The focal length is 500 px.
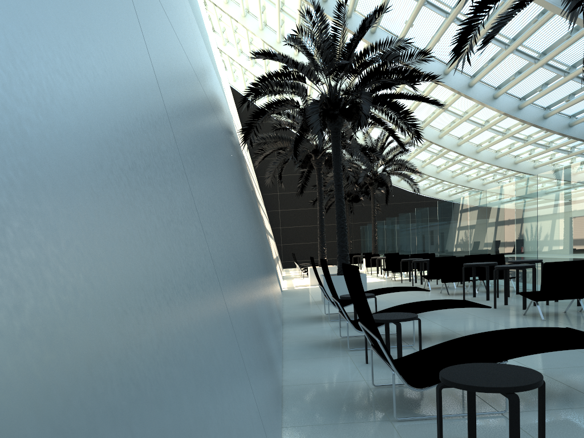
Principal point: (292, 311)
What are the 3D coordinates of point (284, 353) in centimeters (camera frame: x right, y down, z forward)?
(-9, 54, 628)

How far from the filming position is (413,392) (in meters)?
4.32

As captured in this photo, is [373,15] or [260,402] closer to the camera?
[260,402]

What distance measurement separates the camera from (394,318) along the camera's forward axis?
17.2 ft

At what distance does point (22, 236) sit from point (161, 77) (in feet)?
7.39

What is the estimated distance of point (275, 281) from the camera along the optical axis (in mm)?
11886

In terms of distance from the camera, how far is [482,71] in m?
16.0

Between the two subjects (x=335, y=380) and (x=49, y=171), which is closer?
(x=49, y=171)

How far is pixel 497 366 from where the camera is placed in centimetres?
301

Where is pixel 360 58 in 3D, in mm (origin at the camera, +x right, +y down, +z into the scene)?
(1573, -5793, 11381)

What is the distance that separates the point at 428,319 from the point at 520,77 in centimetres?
1110

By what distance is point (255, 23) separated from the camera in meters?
22.5

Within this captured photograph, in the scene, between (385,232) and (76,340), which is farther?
(385,232)

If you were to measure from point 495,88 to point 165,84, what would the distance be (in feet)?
58.4

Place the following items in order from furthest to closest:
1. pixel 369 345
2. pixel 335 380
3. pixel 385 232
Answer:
1. pixel 385 232
2. pixel 369 345
3. pixel 335 380

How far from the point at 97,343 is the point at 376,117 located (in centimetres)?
1263

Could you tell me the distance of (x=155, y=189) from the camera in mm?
1741

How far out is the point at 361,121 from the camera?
9869 millimetres

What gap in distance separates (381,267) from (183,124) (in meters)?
19.1

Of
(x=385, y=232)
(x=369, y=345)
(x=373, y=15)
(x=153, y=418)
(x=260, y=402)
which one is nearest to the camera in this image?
(x=153, y=418)

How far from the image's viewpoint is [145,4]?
113 inches

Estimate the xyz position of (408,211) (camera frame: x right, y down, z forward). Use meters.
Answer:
(8.45, -7.30, 36.19)

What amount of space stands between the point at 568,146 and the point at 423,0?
10.5 meters
